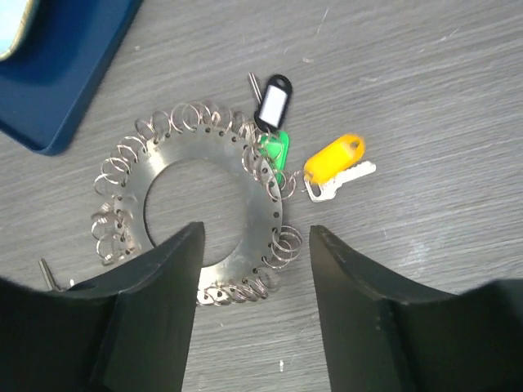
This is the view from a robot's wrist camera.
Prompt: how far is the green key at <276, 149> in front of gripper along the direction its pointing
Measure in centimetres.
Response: About 9.8 cm, forward only.

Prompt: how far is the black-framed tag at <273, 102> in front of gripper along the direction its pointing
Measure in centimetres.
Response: About 12.1 cm, forward only.

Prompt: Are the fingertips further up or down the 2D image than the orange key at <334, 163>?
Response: The fingertips are further down in the 2D image.

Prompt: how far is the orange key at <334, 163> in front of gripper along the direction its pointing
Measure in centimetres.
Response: About 8.3 cm, forward only.

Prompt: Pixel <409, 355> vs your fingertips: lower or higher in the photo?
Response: In the photo, pixel <409, 355> appears lower than the fingertips.

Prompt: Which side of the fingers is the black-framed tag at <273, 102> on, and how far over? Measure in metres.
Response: 0.010 m right, roughly.

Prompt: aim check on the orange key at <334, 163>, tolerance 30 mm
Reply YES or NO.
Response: NO

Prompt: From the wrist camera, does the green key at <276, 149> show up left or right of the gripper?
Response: Should be right.

